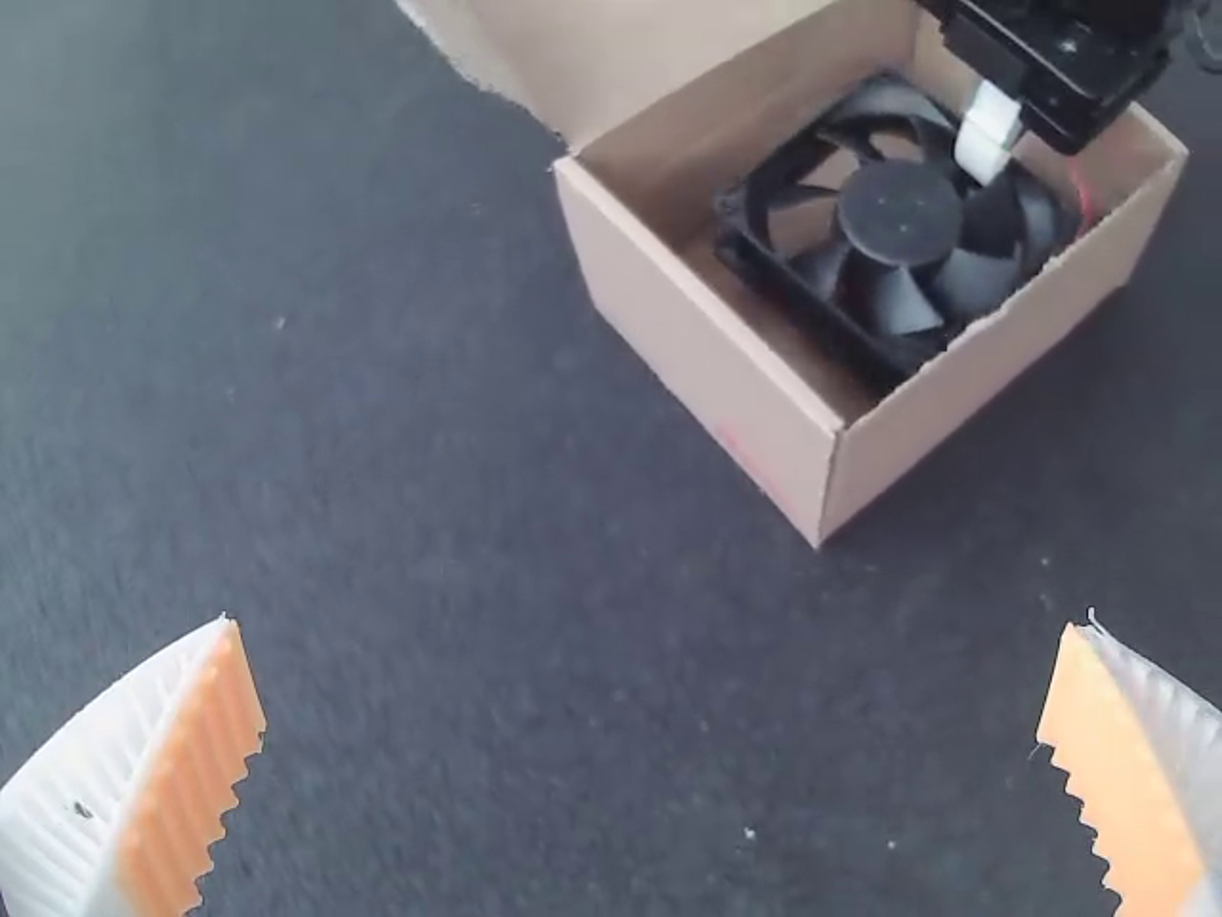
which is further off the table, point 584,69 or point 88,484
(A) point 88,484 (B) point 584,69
(B)
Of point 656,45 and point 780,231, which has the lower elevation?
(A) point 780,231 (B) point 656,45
(A)
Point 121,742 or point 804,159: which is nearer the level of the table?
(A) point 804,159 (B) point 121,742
(A)
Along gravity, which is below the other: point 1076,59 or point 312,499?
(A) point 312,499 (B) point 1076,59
(A)
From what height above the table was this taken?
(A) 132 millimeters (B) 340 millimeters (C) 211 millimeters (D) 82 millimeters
(B)
